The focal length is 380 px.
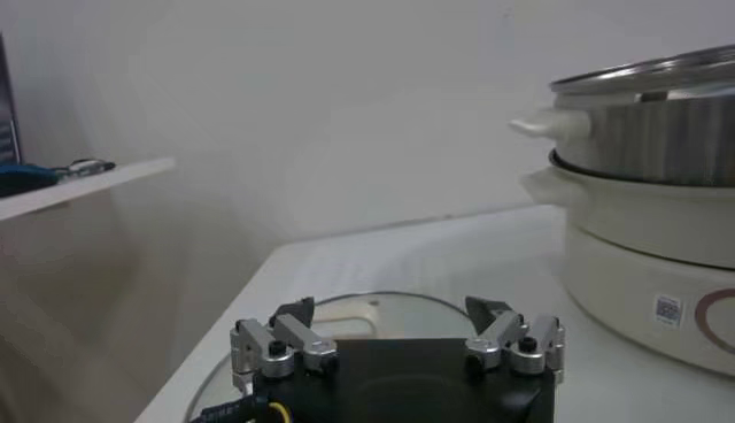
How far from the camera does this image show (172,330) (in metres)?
0.833

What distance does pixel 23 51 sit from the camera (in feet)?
2.226

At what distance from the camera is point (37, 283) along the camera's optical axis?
82.1 cm

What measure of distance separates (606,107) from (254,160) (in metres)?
0.583

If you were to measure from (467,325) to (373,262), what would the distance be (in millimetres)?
223

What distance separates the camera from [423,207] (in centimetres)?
70.5

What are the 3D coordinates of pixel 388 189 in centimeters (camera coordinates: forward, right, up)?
(70.0, 3.3, 4.8)

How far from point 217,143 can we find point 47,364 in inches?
28.13

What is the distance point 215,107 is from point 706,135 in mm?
681

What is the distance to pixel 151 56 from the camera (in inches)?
26.09

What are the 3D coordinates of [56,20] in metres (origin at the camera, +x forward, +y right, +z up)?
(0.657, -0.552, 0.342)

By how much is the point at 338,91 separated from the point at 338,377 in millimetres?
581

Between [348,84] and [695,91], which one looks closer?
[695,91]

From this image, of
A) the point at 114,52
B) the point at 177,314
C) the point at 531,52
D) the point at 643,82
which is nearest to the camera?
the point at 643,82

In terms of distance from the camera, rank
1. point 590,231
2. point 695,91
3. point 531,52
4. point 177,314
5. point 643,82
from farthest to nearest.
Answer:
point 177,314 → point 531,52 → point 590,231 → point 643,82 → point 695,91

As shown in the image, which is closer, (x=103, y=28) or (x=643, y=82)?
(x=643, y=82)

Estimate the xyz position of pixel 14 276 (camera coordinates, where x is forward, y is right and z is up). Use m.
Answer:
(0.820, -0.782, -0.134)

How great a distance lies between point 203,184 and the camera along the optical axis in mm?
726

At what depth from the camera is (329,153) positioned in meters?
0.689

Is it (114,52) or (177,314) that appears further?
(177,314)

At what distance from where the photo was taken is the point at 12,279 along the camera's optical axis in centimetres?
82.2

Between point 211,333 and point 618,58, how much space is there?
2.405ft

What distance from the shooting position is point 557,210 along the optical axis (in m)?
0.639
